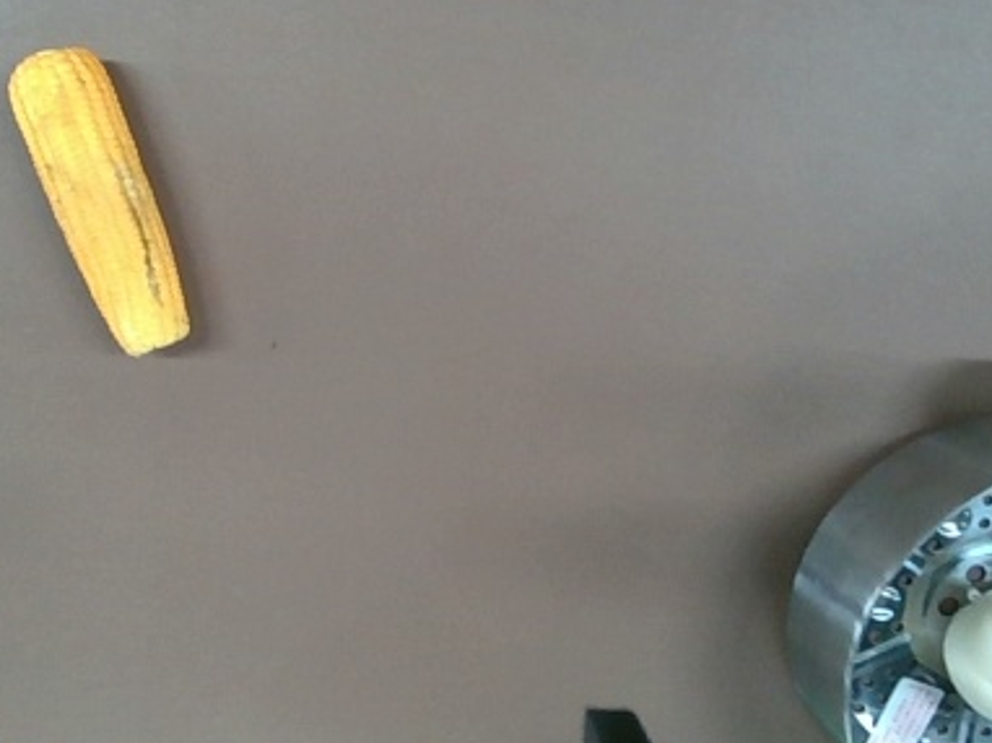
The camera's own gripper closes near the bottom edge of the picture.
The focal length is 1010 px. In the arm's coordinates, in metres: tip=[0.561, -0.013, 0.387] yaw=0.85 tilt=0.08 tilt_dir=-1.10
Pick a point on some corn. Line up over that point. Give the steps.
Corn: at (63, 100)
Spot straight below the gripper: (355, 342)
Gap right in the picture ≈ -0.136 m
Gap up in the picture ≈ 0.125 m
Picture right, in the arm's axes = (cos(yaw), sin(yaw)) = (cos(0.85), sin(0.85)) = (0.660, 0.751)
Picture up, in the arm's axes = (-sin(yaw), cos(yaw)) = (-0.751, 0.660)
Move = gap right × picture right + gap up × picture up = -0.136 × (0.660, 0.751) + 0.125 × (-0.751, 0.660) = (-0.184, -0.020) m
Target = tip + move = (0.561, -0.013) + (-0.184, -0.020) = (0.377, -0.033) m
Length of the move = √((-0.184)² + (-0.020)²) = 0.185 m
Lined up before moving (within 0.02 m)? 0.185 ≥ 0.02, so no
